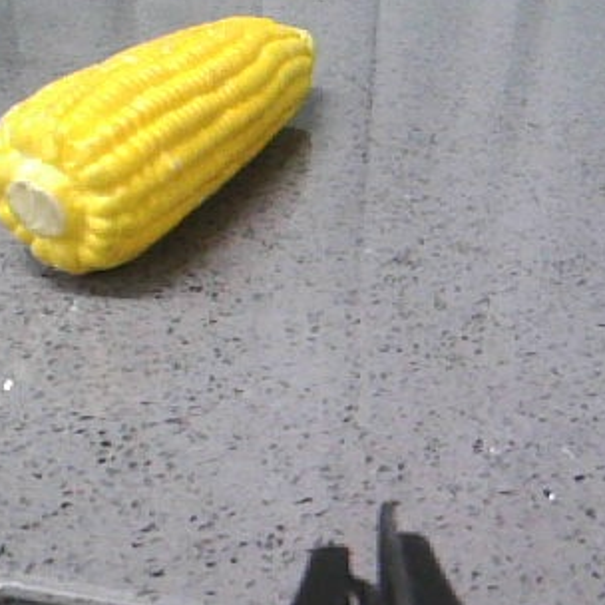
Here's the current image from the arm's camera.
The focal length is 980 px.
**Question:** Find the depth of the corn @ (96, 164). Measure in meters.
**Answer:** Maybe 0.250 m.

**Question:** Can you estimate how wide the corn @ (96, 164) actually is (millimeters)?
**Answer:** Around 47 mm across.

